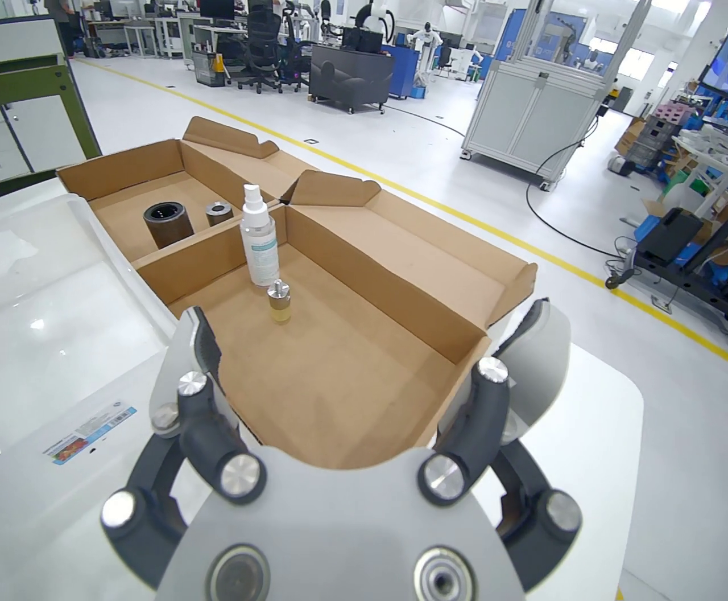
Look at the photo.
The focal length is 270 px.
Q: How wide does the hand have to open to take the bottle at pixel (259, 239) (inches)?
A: 1.5 in
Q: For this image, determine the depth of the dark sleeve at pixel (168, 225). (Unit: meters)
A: 0.345 m
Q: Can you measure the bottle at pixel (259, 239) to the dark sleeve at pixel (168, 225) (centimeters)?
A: 13.5 cm
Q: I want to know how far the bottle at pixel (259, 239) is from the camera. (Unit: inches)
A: 12.4 in
